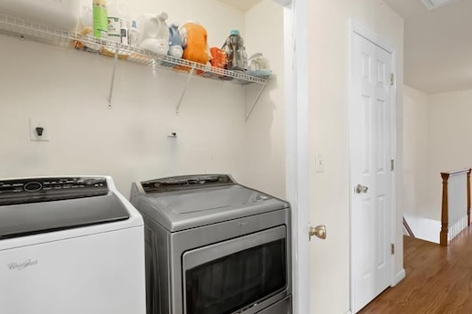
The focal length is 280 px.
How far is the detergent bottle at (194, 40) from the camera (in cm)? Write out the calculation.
Edge pixels: (193, 22), (197, 63)
Physical span ≈ 22.9 cm
Span in pixels = √((197 − 193)² + (63 − 22)²) = 41 px
Distance from the camera = focal length × physical span ÷ span in pixels = 280 × 22.9 ÷ 41 = 156.4 cm
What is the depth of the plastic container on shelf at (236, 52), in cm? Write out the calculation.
Edge pixels: (233, 29), (241, 71)
Physical span ≈ 26.1 cm
Span in pixels = √((241 − 233)² + (71 − 29)²) = 43 px
Distance from the camera = focal length × physical span ÷ span in pixels = 280 × 26.1 ÷ 43 = 170.0 cm
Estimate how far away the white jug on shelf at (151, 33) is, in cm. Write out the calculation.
Edge pixels: (162, 11), (162, 55)
Physical span ≈ 22.2 cm
Span in pixels = 55 − 11 = 44 px
Distance from the camera = focal length × physical span ÷ span in pixels = 280 × 22.2 ÷ 44 = 141.3 cm
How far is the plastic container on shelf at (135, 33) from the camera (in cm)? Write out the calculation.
Edge pixels: (134, 19), (134, 46)
Physical span ≈ 13.1 cm
Span in pixels = 46 − 19 = 27 px
Distance from the camera = focal length × physical span ÷ span in pixels = 280 × 13.1 ÷ 27 = 135.9 cm
